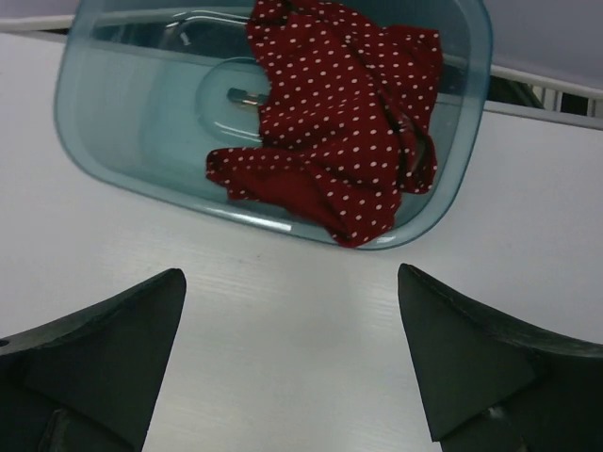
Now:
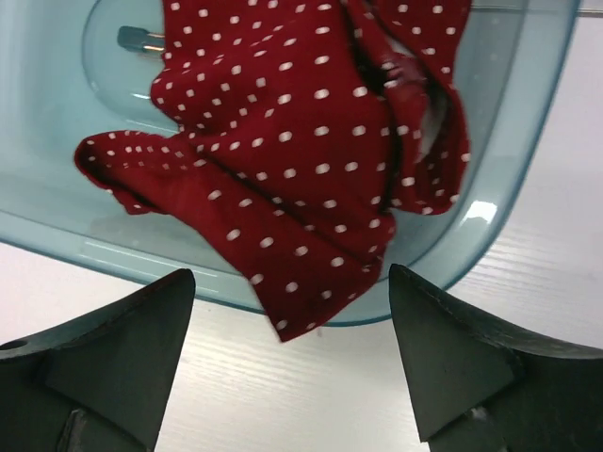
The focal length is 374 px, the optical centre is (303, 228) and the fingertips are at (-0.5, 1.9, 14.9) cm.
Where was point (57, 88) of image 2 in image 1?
[174, 121]
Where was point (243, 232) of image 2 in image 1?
[334, 193]
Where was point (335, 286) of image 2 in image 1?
[377, 219]
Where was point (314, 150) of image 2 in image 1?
[369, 155]
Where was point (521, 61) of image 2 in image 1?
[461, 127]
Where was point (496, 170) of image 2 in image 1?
[448, 179]
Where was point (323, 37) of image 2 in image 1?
[372, 107]
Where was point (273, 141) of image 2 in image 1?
[349, 151]
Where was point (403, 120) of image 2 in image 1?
[407, 146]
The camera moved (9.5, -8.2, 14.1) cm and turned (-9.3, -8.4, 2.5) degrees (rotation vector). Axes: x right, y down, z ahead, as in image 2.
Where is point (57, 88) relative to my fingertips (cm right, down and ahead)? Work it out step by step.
Same point in image 1: (174, 121)
Lens distortion: small
Corrected for the turn = (174, 121) rotated by (9.3, 8.4, -2.5) degrees = (221, 62)
Parallax in x = 221 − 57 = 164 px
Pixels from centre = 221 − 303 = -82 px
Depth = (focal length × move right − pixels from centre × move ahead) / parallax = (374 × 9.5 − (-82) × 14.1) / 164 = (3553 − (-1156.2)) / 164 = 4709.2 / 164 = 28.7 cm
Right of the camera ≈ -19.2 cm
Down from the camera ≈ -11.0 cm
From the fingertips = (right, down, depth) − fingertips = (-19.2, -11.0, 28.7) − (-0.5, 1.9, 14.9) = (-18.7, -12.9, 13.8) cm
If I closed now, would that point be between the fingertips? no
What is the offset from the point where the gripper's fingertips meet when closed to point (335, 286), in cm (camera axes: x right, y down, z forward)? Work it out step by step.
Same point in image 1: (377, 219)
Lens distortion: small
Corrected for the turn = (377, 219) rotated by (9.3, 8.4, -2.5) degrees = (436, 151)
Parallax in y = 151 − 286 = -135 px
Pixels from centre = 151 − 228 = -77 px
Depth = (focal length × move down − pixels from centre × move ahead) / parallax = (374 × (-8.2) − (-77) × 14.1) / (-135) = (-3066.8 − (-1085.7)) / (-135) = -1981.1 / (-135) = 14.7 cm
Right of the camera = (x − centre x) × depth / focal length = (335 − 303) × 14.7 / 374 = 1.3 cm
Down from the camera = (y − centre y) × depth / focal length = (286 − 228) × 14.7 / 374 = 2.3 cm
From the fingertips = (right, down, depth) − fingertips = (1.3, 2.3, 14.7) − (-0.5, 1.9, 14.9) = (1.8, 0.4, -0.2) cm
If I closed now, would that point be between the fingertips? yes
